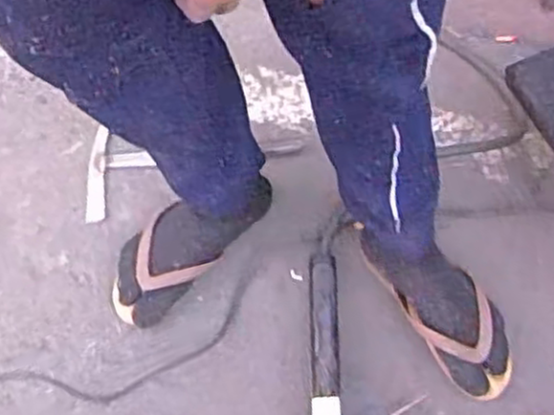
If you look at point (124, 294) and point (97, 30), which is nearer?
point (97, 30)

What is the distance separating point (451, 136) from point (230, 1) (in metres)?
0.571

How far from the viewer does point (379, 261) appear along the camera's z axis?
916mm

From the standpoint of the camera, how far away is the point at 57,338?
91.1cm

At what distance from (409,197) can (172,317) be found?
329 millimetres

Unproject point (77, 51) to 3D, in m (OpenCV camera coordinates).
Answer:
(-0.152, -0.119, 0.577)

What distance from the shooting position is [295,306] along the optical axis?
909 mm

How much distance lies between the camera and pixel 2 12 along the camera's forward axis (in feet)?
1.782

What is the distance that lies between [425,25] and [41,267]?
58.0 centimetres

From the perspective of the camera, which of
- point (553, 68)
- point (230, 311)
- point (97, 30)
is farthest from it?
point (230, 311)

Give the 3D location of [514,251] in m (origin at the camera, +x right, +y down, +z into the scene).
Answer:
(0.294, 0.055, 0.947)

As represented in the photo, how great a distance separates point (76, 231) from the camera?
0.973m

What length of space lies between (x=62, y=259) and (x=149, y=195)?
0.135 m

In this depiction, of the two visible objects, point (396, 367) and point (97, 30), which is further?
point (396, 367)

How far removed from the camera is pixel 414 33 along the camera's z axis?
62.2 centimetres

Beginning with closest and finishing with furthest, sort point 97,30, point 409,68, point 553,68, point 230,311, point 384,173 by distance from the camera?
point 97,30, point 409,68, point 384,173, point 553,68, point 230,311

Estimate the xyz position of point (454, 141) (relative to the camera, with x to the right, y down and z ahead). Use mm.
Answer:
(243, -89, 1036)

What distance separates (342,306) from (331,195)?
0.502 ft

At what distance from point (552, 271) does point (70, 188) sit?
2.023 ft

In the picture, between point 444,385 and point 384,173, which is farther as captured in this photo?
point 444,385

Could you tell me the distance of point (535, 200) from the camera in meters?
0.960

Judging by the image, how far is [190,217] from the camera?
0.893 metres

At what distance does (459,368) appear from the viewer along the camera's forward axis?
0.855 m
